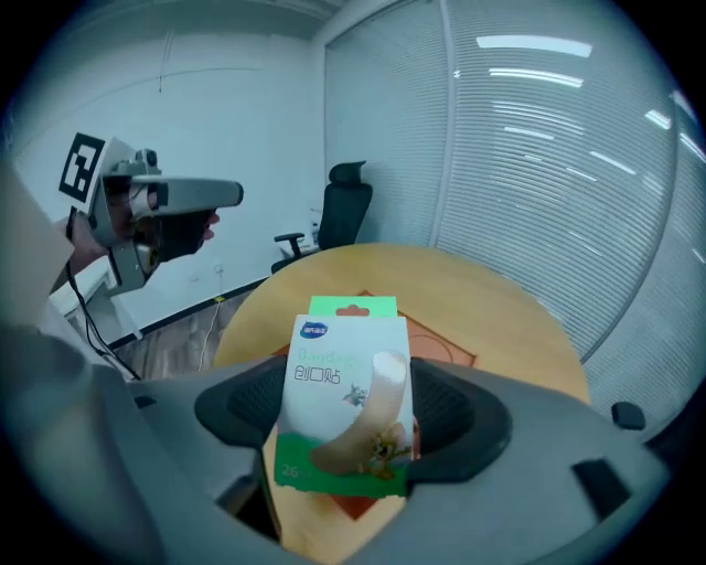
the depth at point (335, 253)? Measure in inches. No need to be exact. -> About 28 inches
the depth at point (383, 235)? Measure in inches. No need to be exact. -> About 47 inches
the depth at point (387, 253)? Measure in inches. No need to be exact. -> About 29 inches
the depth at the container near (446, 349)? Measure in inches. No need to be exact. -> About 9 inches
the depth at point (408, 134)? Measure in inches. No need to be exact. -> About 30 inches
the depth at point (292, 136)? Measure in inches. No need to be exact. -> About 50 inches
